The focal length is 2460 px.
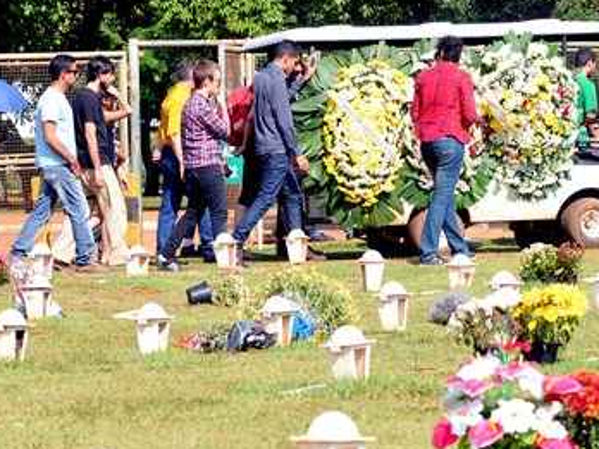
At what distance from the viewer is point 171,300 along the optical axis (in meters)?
20.1

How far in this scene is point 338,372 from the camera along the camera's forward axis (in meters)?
13.4

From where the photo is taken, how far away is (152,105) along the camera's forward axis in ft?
172

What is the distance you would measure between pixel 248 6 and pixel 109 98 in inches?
987

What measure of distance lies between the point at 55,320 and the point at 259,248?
32.4 ft

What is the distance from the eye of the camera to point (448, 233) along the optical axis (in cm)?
2304

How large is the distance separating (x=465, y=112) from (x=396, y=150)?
2.11 m

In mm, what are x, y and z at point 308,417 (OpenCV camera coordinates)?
(47, 950, 12142)

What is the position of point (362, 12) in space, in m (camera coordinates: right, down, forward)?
(1.34, -4.53, 52.83)

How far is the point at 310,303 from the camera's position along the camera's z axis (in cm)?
1658

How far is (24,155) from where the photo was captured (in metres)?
32.8

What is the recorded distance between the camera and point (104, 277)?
73.1 feet

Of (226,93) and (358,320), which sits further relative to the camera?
(226,93)

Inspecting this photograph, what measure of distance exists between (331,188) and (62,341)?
8.86 metres

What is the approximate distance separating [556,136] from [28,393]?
42.0ft

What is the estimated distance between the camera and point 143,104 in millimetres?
50127

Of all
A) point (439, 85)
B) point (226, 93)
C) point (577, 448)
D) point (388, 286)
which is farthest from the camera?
point (226, 93)

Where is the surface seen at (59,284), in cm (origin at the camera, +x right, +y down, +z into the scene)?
(-211, 53, 2157)

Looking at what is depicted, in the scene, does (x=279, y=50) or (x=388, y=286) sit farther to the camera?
(x=279, y=50)

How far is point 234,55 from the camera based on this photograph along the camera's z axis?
28.9 meters

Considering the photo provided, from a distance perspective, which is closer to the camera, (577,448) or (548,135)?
(577,448)

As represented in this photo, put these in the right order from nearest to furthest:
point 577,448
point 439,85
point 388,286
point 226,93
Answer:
point 577,448 → point 388,286 → point 439,85 → point 226,93

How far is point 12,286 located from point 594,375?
424 inches
